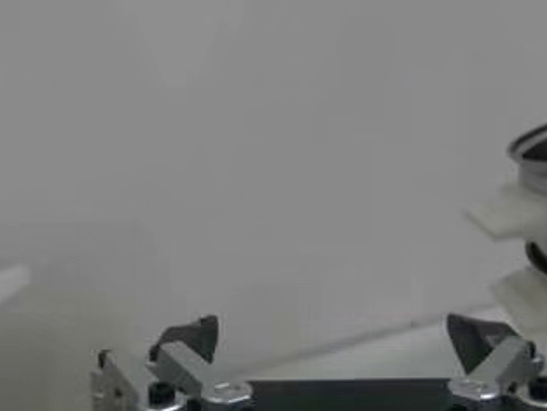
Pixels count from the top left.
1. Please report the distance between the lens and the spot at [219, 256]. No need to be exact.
Depth: 68 cm.
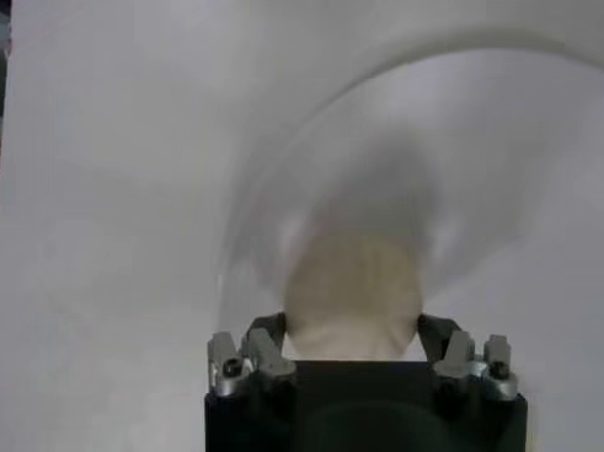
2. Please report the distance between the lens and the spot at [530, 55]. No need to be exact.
Depth: 21 cm.
